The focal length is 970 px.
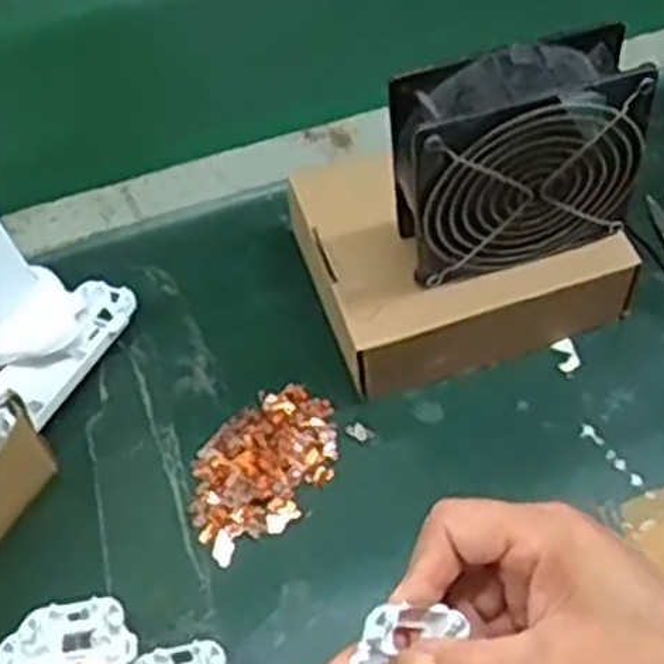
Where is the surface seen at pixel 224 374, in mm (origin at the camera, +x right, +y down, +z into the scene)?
(-57, 22, 548)

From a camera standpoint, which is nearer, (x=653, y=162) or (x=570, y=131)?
(x=570, y=131)

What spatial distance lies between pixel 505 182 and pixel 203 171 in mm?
246

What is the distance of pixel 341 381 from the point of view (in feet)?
1.775

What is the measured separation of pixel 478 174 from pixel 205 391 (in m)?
0.197

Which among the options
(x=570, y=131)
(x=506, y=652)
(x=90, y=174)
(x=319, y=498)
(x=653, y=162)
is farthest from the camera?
(x=90, y=174)

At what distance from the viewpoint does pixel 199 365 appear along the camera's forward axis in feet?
1.812

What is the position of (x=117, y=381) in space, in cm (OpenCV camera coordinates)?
(-11.4, 2.5, 55.1)

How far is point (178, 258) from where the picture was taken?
1.947 ft

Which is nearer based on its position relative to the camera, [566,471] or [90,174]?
[566,471]

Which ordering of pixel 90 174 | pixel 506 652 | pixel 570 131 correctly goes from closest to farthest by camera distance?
pixel 506 652 < pixel 570 131 < pixel 90 174

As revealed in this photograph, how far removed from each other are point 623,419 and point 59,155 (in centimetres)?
59.1

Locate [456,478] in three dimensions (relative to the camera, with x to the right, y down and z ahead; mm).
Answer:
(65, 76, 512)

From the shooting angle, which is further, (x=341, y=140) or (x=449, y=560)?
(x=341, y=140)

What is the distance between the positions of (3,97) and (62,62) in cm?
5.9

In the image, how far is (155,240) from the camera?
23.63 inches

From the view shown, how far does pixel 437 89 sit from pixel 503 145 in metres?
0.041

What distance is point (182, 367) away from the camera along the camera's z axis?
552 mm

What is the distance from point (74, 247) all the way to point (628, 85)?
33.6 cm

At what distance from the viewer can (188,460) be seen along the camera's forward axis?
52.1cm

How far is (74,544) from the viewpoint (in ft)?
1.663

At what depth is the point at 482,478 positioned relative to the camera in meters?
0.511

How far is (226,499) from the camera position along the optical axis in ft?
1.646
